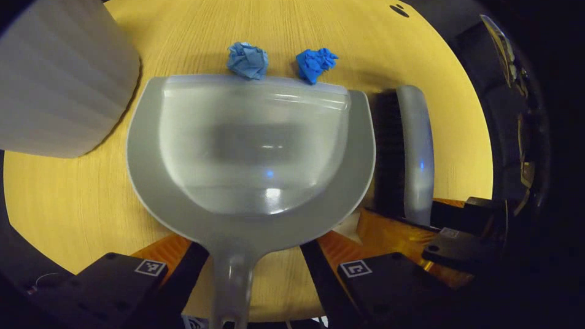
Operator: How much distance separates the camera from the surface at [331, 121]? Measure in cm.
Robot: 14.5 centimetres
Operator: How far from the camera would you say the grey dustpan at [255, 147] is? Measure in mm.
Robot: 135 millimetres
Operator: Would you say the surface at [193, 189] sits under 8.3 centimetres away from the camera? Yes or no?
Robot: no
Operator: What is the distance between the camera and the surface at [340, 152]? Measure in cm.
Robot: 14.6 centimetres
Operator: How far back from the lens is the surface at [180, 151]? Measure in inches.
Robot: 4.9 inches
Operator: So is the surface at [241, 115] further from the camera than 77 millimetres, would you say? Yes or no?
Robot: yes
